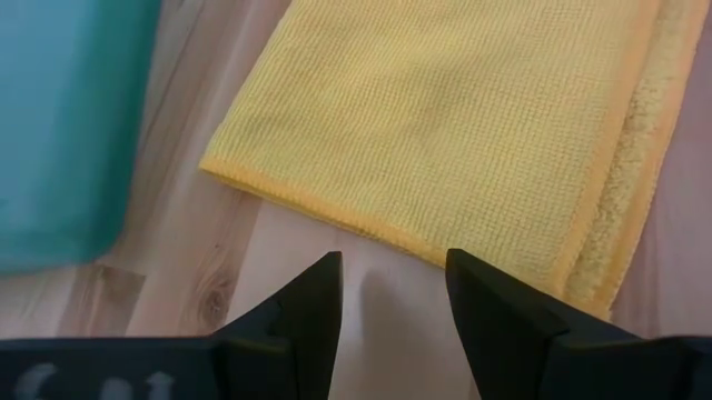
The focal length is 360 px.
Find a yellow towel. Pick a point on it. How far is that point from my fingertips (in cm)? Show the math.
Where the fingertips would meet: at (392, 266), depth ≈ 11.0 cm
Yellow towel: at (424, 122), depth ≈ 13.2 cm
Ahead = object depth - fingertip depth = 13.2 - 11.0 = 2.2 cm
Right of the fingertips ≈ 1.4 cm
Down from the fingertips ≈ -4.9 cm
Total distance = √(ahead² + right² + down²) = √(2.2² + 1.4² + (-4.9)²) = 5.6 cm
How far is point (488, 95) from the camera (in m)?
0.130
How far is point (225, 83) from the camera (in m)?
0.175
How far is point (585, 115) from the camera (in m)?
0.119
